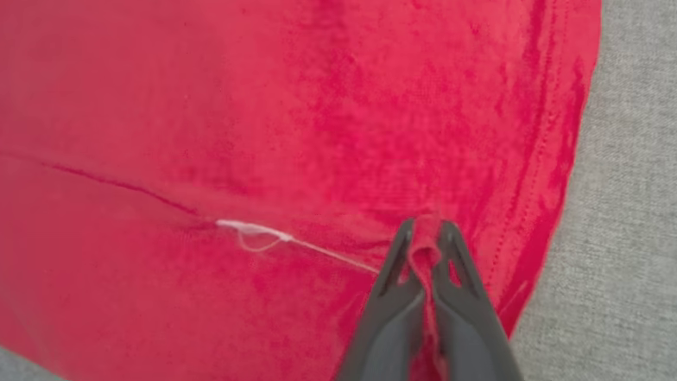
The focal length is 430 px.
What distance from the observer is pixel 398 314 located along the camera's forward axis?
76mm

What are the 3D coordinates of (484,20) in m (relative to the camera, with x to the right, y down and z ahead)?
(0.058, -0.068, 0.162)

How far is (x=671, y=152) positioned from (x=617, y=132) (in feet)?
0.061

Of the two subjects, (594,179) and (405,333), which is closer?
(405,333)

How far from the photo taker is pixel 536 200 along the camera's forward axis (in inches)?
5.15

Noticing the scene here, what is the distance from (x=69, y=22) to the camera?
9.24 inches

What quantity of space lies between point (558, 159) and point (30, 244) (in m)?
0.202

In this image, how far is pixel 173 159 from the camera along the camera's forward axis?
0.182 metres

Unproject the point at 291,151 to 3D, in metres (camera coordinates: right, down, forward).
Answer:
(-0.017, -0.015, 0.166)

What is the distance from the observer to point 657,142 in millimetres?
130

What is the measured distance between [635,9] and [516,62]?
0.058 m

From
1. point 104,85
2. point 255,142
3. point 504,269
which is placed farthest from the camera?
point 104,85

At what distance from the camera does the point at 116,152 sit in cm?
19.2

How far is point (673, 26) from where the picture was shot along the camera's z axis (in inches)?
5.68

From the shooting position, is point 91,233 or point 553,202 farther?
point 91,233

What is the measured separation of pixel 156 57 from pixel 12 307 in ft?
0.382

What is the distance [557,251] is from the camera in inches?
5.05
